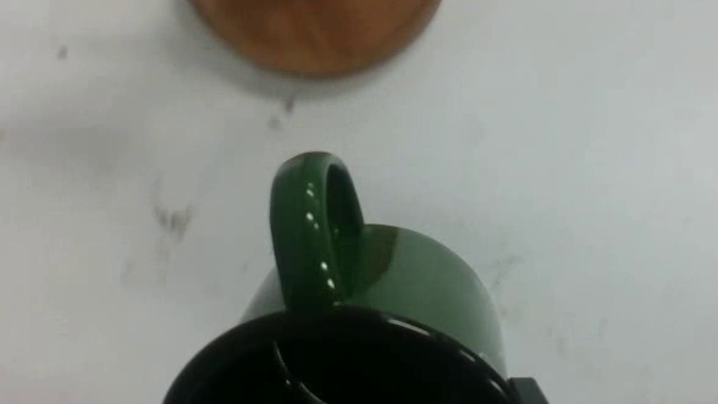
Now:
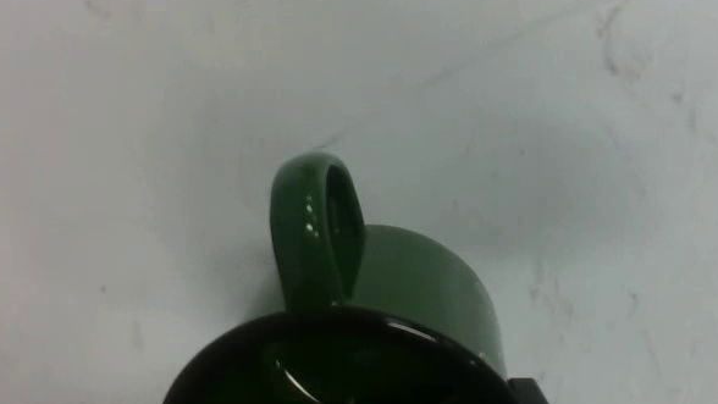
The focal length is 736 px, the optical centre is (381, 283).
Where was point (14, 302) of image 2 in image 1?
out of view
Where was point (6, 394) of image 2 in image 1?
out of view
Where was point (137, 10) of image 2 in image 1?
[168, 275]
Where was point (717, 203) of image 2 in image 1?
[598, 398]
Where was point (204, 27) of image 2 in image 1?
[219, 286]
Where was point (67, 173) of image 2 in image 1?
[104, 398]
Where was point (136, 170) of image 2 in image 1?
[160, 392]
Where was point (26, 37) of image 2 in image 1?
[80, 296]
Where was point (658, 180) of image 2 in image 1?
[554, 383]
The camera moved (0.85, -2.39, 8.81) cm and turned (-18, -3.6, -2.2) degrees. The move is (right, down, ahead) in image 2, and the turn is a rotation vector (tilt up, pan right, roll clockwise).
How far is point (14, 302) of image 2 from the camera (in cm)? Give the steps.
Same point in image 1: out of view, so can't triangulate
Depth ≈ 31.1 cm
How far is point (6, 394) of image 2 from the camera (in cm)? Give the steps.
Same point in image 1: out of view, so can't triangulate
Depth ≈ 31.6 cm
